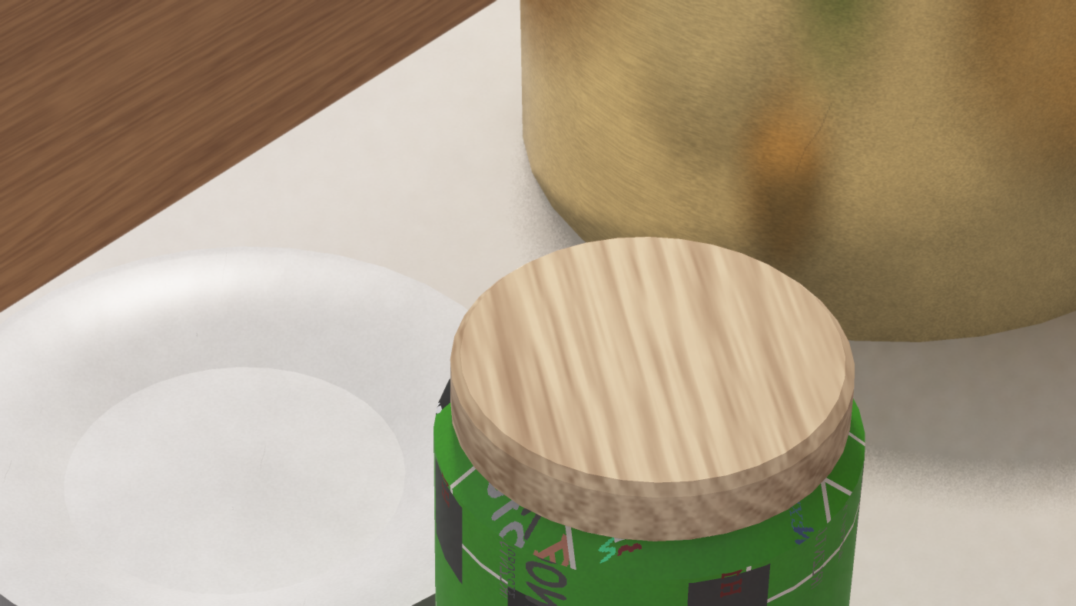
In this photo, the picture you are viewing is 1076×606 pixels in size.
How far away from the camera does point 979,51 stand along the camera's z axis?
0.74 meters

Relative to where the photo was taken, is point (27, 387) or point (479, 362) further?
point (27, 387)

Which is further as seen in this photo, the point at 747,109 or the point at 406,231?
the point at 406,231

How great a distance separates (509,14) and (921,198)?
0.19 metres

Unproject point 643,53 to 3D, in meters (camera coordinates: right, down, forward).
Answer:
(0.027, -0.063, 0.772)

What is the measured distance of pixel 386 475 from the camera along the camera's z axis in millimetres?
750

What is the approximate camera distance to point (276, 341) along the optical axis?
784mm

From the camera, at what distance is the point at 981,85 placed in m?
0.75

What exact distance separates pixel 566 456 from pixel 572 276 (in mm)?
55

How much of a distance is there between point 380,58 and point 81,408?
161.8 cm

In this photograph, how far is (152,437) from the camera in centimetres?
76.0

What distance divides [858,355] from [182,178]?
58.79 inches

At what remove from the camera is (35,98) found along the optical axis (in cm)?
232.1

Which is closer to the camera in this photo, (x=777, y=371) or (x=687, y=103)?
(x=777, y=371)

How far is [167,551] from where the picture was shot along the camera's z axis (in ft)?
2.39

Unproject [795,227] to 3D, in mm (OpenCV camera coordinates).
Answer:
(65, -19, 779)

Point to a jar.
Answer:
[647,436]

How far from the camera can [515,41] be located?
906mm
